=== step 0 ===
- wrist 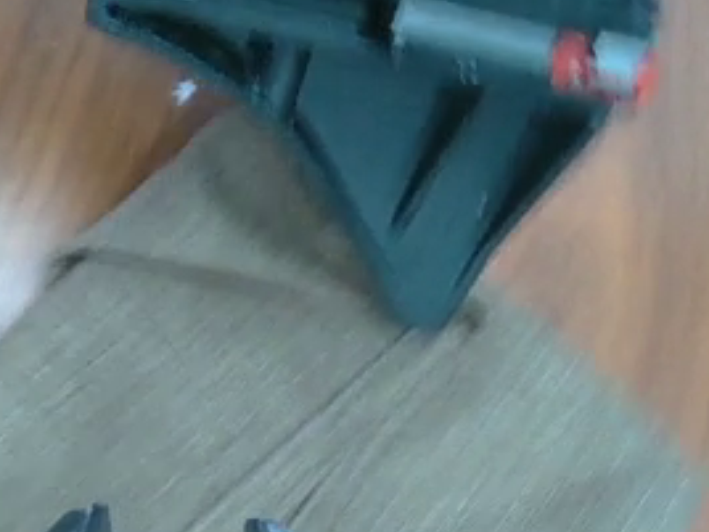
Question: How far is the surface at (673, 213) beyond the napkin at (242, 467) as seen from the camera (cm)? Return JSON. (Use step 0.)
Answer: {"answer_cm": 6.8}

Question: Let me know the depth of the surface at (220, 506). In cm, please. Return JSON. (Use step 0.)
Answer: {"answer_cm": 24.1}

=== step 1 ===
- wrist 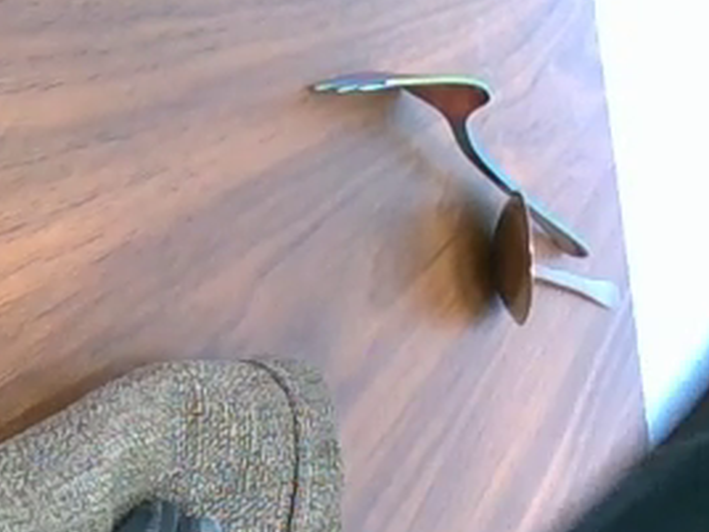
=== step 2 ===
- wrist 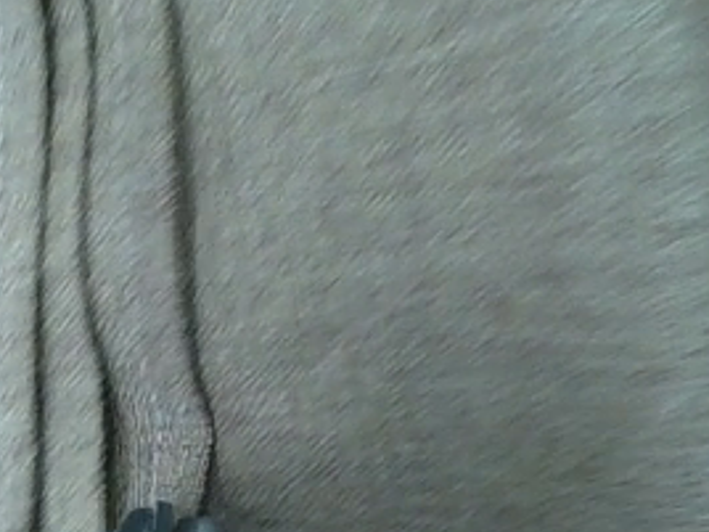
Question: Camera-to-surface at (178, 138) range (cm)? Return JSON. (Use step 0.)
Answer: {"answer_cm": 26.3}

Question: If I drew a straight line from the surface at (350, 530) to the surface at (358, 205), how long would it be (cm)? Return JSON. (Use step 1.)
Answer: {"answer_cm": 7.2}

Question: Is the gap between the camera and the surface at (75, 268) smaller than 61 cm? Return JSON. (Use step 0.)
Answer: {"answer": true}

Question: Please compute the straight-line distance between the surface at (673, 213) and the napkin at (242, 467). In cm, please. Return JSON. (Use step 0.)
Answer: {"answer_cm": 15.0}

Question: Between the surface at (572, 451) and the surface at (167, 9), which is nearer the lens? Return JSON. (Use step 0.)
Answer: {"answer": "surface at (167, 9)"}

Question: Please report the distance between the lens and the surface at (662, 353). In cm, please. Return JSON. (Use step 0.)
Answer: {"answer_cm": 29.9}

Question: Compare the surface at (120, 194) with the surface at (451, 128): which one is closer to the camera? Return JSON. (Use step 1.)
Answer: {"answer": "surface at (120, 194)"}

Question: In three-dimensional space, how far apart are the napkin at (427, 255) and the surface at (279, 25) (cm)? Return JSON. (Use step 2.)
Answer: {"answer_cm": 3.7}

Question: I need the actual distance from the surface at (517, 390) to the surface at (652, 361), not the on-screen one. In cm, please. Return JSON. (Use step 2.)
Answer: {"answer_cm": 1.7}

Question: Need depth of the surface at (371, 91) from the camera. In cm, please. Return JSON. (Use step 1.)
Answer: {"answer_cm": 24.9}

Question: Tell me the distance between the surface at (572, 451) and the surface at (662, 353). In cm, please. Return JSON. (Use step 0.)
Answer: {"answer_cm": 4.2}

